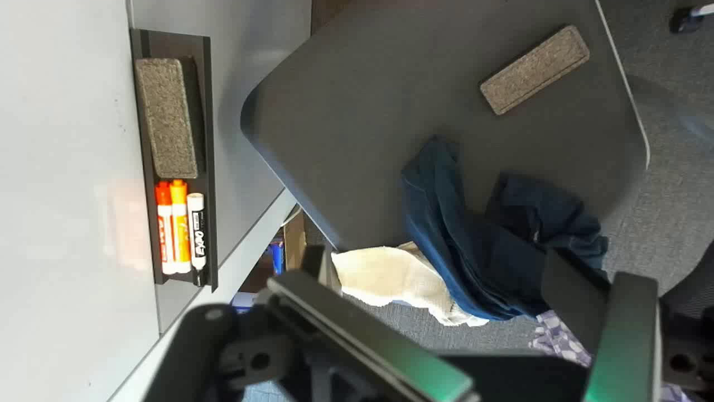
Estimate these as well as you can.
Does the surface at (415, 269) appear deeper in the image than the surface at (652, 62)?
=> No.
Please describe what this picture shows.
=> The picture shows a dark grey surface with an eraser and a navy cloth on it, a cream cloth at its edge, a whiteboard with a tray of markers and another eraser to the left, and part of a gripper at the bottom.
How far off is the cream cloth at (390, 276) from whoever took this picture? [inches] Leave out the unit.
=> 25.9
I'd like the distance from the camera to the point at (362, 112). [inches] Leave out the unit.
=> 23.0
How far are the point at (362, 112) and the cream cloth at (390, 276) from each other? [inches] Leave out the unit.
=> 10.3
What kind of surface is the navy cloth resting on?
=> A flat, dark grey surface
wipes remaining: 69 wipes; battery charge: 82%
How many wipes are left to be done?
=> There are 69 wipes remaining.
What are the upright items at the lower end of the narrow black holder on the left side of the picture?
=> Dry-erase markers
